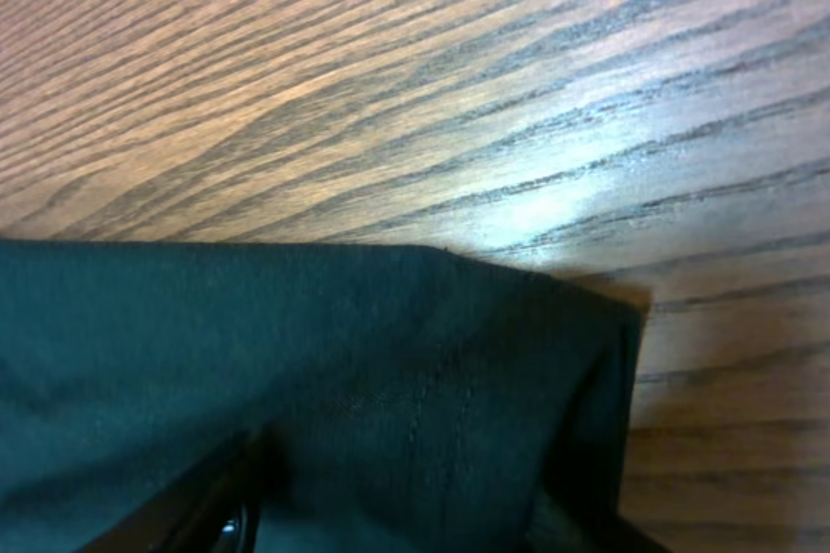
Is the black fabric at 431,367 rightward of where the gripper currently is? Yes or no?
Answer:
Yes
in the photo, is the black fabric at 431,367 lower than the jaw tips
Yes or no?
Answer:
No
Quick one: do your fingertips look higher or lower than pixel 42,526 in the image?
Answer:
Higher
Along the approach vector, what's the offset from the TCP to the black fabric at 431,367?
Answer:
0.5 in
